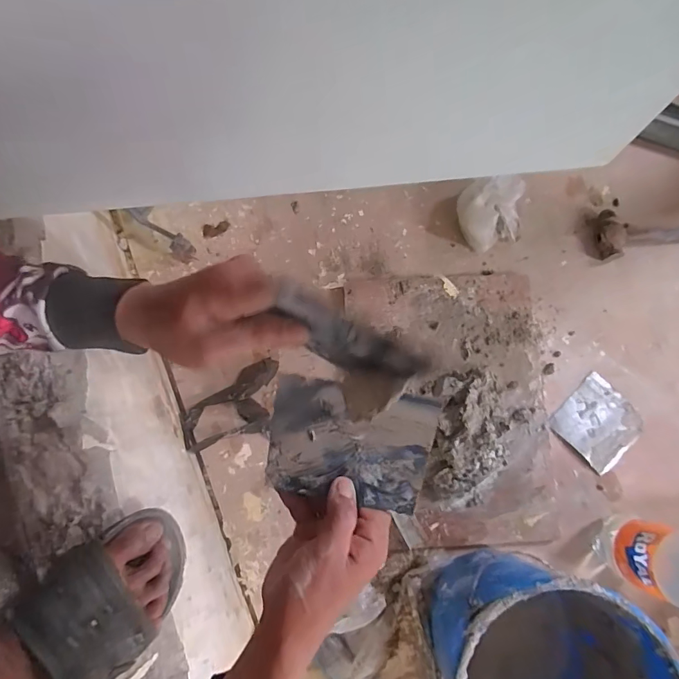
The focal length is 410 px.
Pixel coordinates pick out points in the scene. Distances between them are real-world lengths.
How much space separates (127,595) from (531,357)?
71.7cm

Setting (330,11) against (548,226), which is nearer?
(330,11)

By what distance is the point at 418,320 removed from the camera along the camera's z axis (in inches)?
31.41

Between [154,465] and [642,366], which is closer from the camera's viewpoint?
[154,465]

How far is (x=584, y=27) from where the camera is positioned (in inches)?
13.57

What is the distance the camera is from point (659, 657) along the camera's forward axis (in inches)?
18.31

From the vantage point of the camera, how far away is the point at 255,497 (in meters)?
0.726

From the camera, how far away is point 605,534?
0.697m

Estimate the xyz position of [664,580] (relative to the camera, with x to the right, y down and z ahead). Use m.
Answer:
(0.436, 0.324, 0.554)

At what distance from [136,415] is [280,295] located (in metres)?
0.468

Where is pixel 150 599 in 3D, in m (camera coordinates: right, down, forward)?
(-0.198, 0.272, 0.432)

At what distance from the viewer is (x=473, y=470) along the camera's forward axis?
682mm

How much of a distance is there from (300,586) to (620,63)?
0.510m

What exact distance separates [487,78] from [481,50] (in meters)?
0.030

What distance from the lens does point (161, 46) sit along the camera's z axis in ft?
1.087

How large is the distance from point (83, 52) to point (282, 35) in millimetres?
156

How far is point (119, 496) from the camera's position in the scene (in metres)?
0.488

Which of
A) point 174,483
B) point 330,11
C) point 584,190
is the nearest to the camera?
point 330,11

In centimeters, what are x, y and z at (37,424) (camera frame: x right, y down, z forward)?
(-35.8, 10.0, 49.0)

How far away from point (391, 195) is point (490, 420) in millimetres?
475

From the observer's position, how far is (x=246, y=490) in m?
0.728

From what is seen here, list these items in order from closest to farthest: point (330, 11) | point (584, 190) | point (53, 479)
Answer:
point (330, 11)
point (53, 479)
point (584, 190)

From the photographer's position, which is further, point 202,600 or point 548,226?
point 548,226
